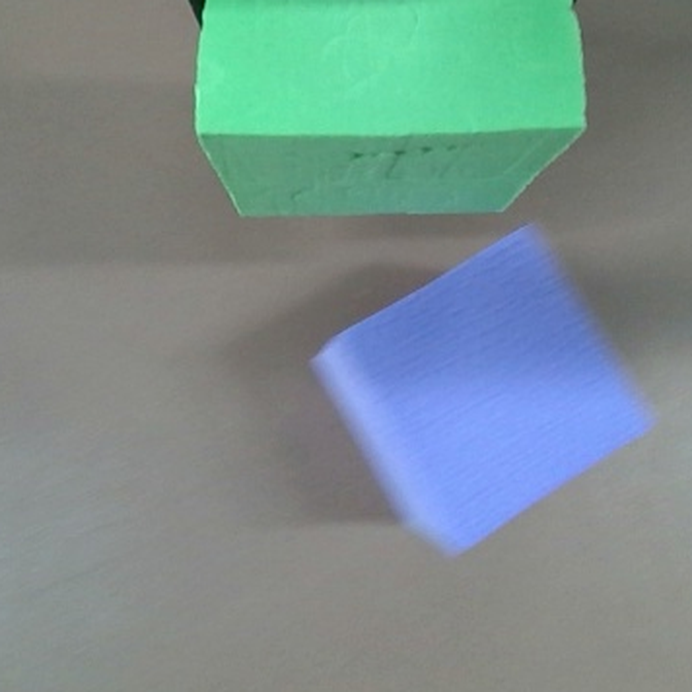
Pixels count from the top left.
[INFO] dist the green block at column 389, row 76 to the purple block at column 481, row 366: 92 mm
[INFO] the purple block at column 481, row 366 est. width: 58 mm
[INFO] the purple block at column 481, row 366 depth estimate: 185 mm
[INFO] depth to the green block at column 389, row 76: 115 mm
